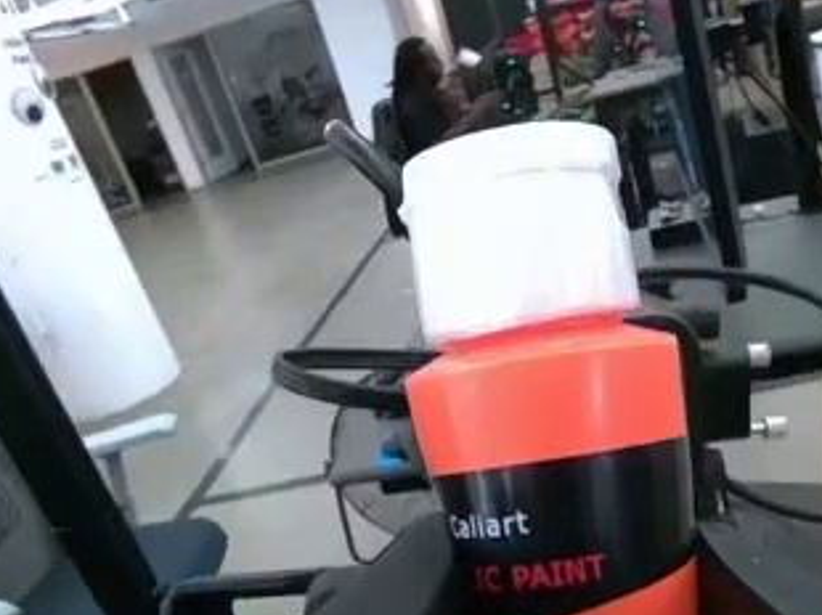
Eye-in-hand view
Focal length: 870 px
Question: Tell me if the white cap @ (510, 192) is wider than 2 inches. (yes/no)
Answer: no

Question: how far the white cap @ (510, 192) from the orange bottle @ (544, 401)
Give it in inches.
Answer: approximately 0.9 inches

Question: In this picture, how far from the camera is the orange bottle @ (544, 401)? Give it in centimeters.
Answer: approximately 9.1 centimeters

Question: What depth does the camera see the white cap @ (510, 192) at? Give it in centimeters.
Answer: approximately 9.5 centimeters

